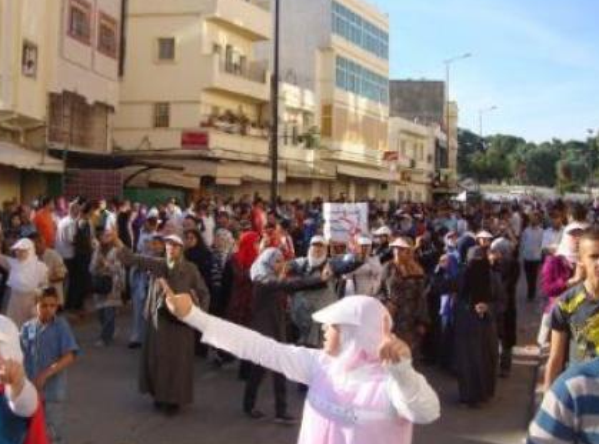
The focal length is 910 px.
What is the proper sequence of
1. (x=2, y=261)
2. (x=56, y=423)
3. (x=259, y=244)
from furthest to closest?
(x=259, y=244) → (x=2, y=261) → (x=56, y=423)

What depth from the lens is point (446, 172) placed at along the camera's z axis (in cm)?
7832

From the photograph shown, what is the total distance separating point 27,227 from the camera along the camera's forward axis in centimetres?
1299

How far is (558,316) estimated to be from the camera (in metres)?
5.11

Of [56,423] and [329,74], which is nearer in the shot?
[56,423]

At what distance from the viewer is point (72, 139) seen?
28.6 m

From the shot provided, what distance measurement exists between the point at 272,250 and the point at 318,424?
4674mm

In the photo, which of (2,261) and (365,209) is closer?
(2,261)

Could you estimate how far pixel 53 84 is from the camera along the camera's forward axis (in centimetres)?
2656

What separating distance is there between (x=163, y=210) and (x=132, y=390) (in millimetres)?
9002

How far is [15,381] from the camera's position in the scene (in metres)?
3.84

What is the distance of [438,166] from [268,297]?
7272cm

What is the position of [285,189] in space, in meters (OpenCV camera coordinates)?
(-0.71, -1.62, 44.60)

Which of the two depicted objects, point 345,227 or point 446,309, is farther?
point 345,227

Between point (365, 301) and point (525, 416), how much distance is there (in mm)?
5273

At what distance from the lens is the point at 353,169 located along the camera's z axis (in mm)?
51598

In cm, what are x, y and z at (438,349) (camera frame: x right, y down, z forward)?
(165, 152, 1093)

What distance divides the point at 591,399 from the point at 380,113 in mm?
55407

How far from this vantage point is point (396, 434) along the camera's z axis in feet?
12.9

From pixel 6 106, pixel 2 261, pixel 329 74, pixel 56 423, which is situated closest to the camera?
pixel 56 423

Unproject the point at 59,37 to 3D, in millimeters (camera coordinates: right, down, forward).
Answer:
(-7280, -5589, 27062)

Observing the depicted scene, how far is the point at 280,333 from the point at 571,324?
3.96 meters

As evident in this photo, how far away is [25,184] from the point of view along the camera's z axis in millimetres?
25494
